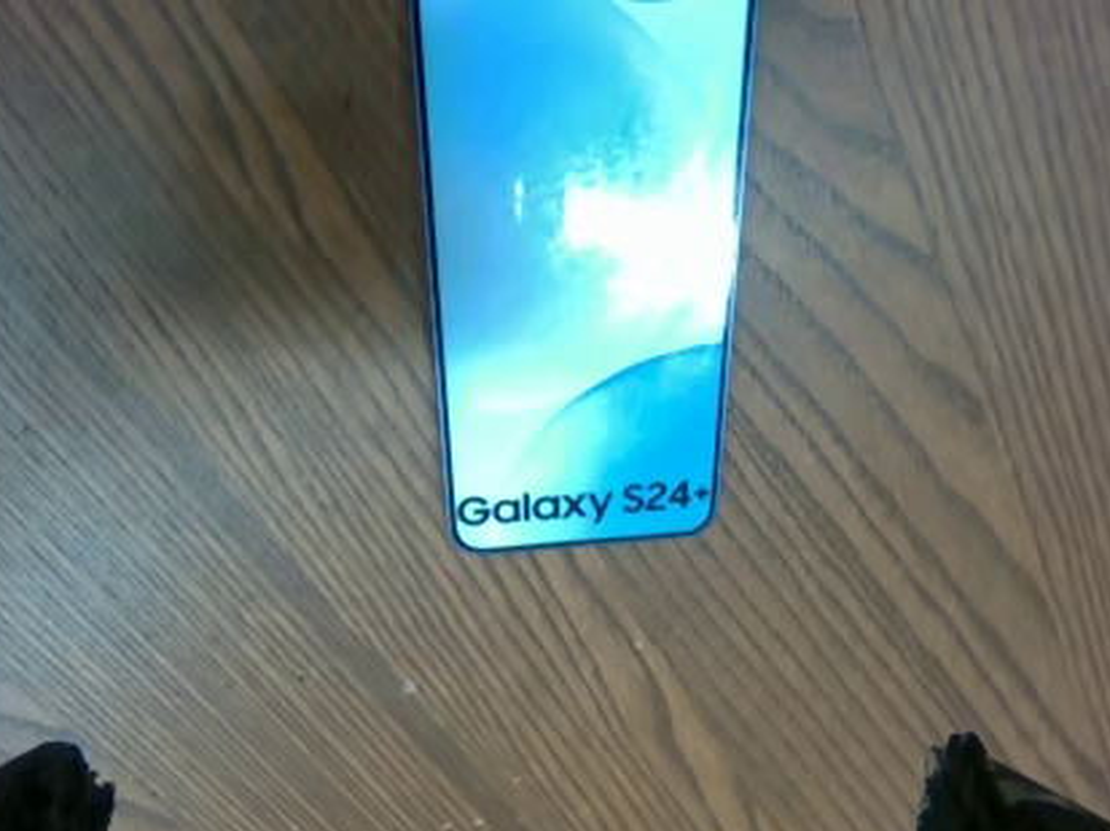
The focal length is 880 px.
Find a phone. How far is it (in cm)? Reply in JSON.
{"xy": [584, 92], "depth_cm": 19.1}
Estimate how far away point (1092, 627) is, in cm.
29.7
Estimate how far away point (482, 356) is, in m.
0.216
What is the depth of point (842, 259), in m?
0.227
